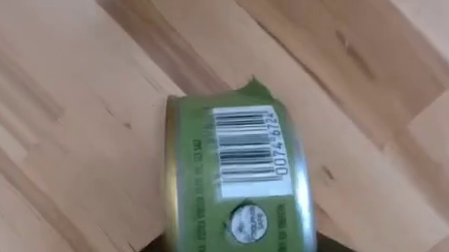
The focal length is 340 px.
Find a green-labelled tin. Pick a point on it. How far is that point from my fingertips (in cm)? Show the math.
Where the fingertips would meet: at (242, 234), depth ≈ 10.9 cm
Green-labelled tin: at (239, 249), depth ≈ 7.6 cm
Ahead = object depth - fingertip depth = 7.6 - 10.9 = -3.3 cm
Right of the fingertips ≈ -0.4 cm
Down from the fingertips ≈ -0.2 cm
Distance = √(ahead² + right² + down²) = √((-3.3)² + (-0.4)² + (-0.2)²) = 3.3 cm
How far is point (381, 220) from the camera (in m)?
0.150
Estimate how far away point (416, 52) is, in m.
0.139
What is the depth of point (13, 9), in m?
0.161
